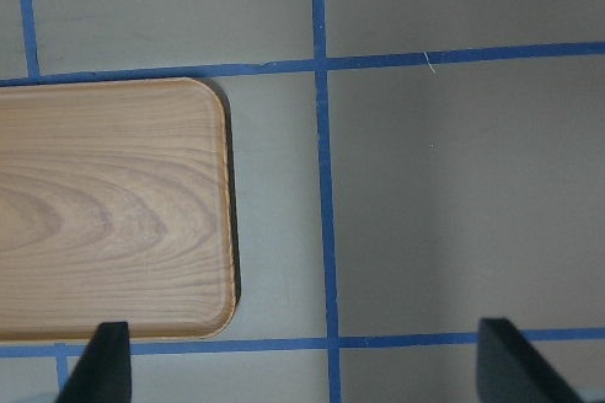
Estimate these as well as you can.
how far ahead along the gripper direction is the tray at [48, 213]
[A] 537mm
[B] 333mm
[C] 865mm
[B]
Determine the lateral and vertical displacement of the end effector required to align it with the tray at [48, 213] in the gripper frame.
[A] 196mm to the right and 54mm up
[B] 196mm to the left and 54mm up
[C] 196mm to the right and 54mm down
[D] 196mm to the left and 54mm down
[D]
